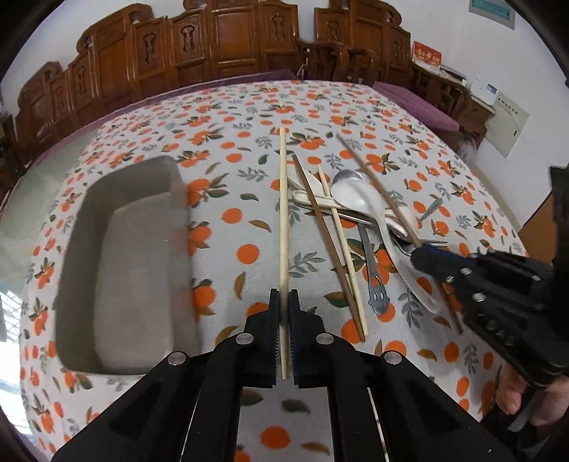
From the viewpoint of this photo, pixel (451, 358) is 13.9 centimetres away.
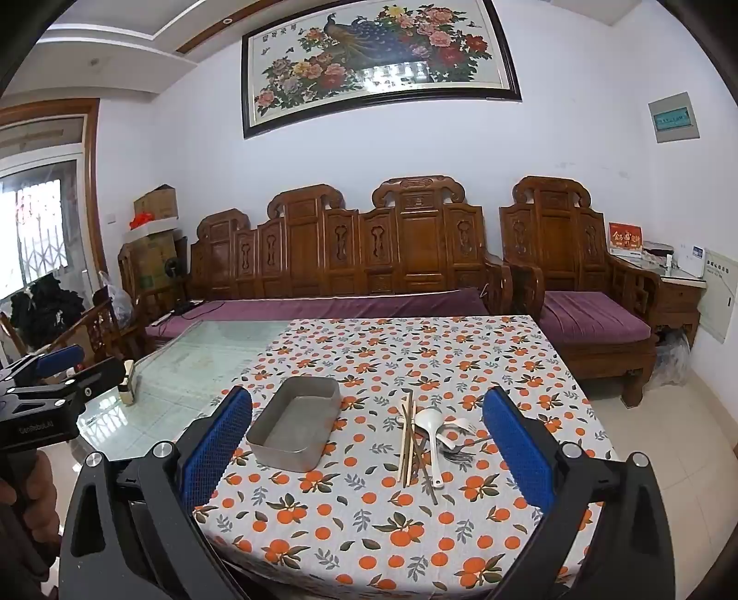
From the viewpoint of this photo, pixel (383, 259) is 158.3 centimetres away.
